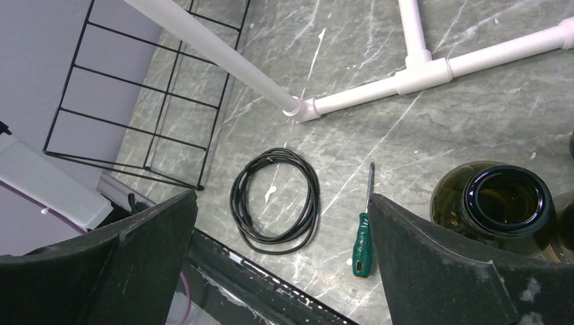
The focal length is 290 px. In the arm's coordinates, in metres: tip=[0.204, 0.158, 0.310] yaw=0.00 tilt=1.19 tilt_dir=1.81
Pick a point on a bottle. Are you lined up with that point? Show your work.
Bottle: at (491, 199)
Going straight down, the gripper lands at: (402, 221)
Offset right in the image ~ 0.090 m
Offset up in the image ~ -0.004 m
Image right, in the arm's axes = (cos(yaw), sin(yaw)) = (cos(0.00), sin(0.00)) = (1.000, 0.000)
Image up, in the arm's axes = (-sin(yaw), cos(yaw)) = (0.000, 1.000)
Move = offset right * image right + offset up * image up = 0.090 * (1.000, 0.000) + (-0.004) * (0.000, 1.000) = (0.090, -0.004) m
Goal = tip + move = (0.204, 0.158) + (0.090, -0.004) = (0.294, 0.154) m
Distance to move = sqrt(0.090**2 + (-0.004)**2) = 0.090 m
Lined up (within 0.02 m)? 0.090 >= 0.02, so no
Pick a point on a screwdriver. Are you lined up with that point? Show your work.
Screwdriver: at (363, 242)
Going straight down, the gripper lands at: (402, 221)
Offset right in the image ~ -0.048 m
Offset up in the image ~ -0.026 m
Image right, in the arm's axes = (cos(yaw), sin(yaw)) = (cos(0.00), sin(0.00)) = (1.000, 0.000)
Image up, in the arm's axes = (-sin(yaw), cos(yaw)) = (0.000, 1.000)
Move = offset right * image right + offset up * image up = -0.048 * (1.000, 0.000) + (-0.026) * (0.000, 1.000) = (-0.048, -0.026) m
Goal = tip + move = (0.204, 0.158) + (-0.048, -0.026) = (0.156, 0.132) m
Distance to move = sqrt((-0.048)**2 + (-0.026)**2) = 0.055 m
Lined up (within 0.02 m)? 0.055 >= 0.02, so no
